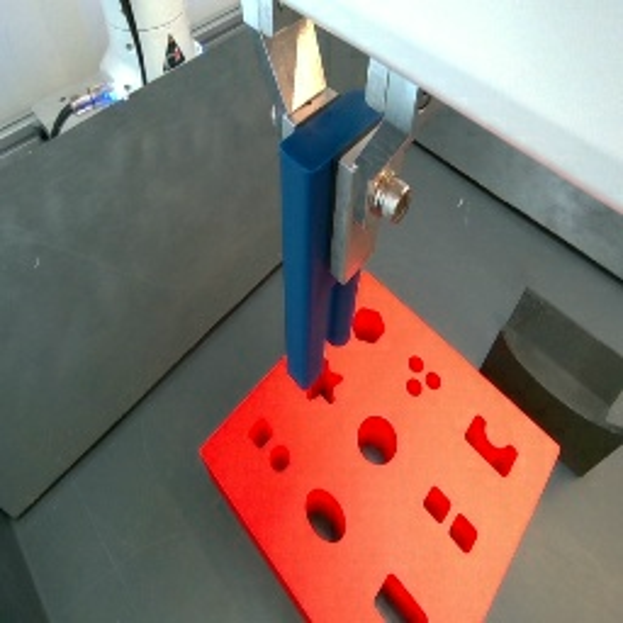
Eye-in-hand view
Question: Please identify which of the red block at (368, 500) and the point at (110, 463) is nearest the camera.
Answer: red block at (368, 500)

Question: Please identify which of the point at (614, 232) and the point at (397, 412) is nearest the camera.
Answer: point at (397, 412)

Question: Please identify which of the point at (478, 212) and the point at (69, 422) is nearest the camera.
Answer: point at (69, 422)

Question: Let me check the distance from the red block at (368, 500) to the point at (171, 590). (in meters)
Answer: 0.181

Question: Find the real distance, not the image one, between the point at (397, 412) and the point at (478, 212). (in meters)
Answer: 0.314

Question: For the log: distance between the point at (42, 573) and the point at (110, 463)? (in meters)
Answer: 0.084

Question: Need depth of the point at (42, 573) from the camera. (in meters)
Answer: 0.335

